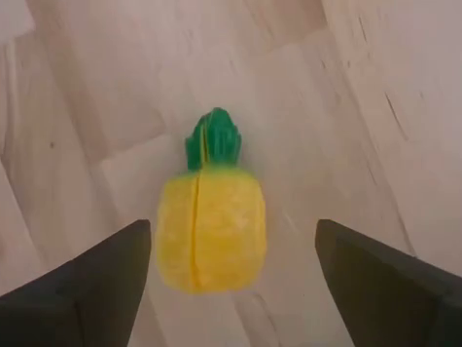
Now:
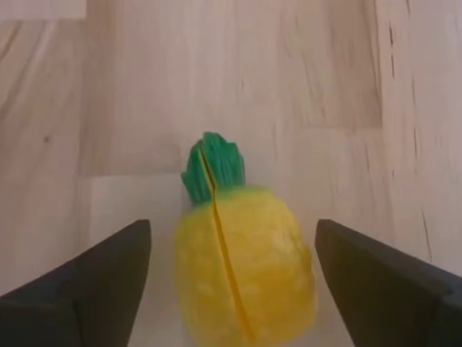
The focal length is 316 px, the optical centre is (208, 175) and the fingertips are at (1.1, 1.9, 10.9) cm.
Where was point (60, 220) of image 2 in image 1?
[91, 205]
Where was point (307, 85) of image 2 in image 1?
[248, 10]
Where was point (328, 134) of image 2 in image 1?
[281, 51]
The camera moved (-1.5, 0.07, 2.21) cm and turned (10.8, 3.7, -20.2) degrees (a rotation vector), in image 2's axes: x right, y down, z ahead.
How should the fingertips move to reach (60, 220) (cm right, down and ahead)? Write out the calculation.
Match in image 1: (91, 205)
Lens distortion: small, but the parallax is too slight for a reliable depth
Depth ≈ 13.7 cm
Right of the camera = (x − centre x) × depth / focal length = (60 − 208) × 13.7 / 316 = -6.4 cm
Down from the camera = (y − centre y) × depth / focal length = (220 − 175) × 13.7 / 316 = 2.0 cm
From the fingertips = (right, down, depth) − fingertips = (-6.4, 2.0, 13.7) − (1.1, 1.9, 10.9) = (-7.5, 0.1, 2.8) cm
Between the fingers? no
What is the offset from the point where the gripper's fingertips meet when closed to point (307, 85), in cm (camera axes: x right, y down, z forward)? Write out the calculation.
Match in image 1: (248, 10)
Lens distortion: small
With the camera's turn undone = (248, 10) rotated by (-10.8, -3.7, 20.2) degrees = (266, 98)
Disparity in x = 266 − 307 = -41 px
Pixels from centre = 266 − 208 = 58 px
Depth = (focal length × move right − pixels from centre × move ahead) / disparity = (316 × (-1.5) − 58 × 2.21) / (-41) = (-474 − 128.18) / (-41) = -602.18 / (-41) = 14.7 cm
Right of the camera = (x − centre x) × depth / focal length = (307 − 208) × 14.7 / 316 = 4.6 cm
Down from the camera = (y − centre y) × depth / focal length = (85 − 175) × 14.7 / 316 = -4.2 cm
From the fingertips = (right, down, depth) − fingertips = (4.6, -4.2, 14.7) − (1.1, 1.9, 10.9) = (3.5, -6.1, 3.8) cm
Between the fingers? no
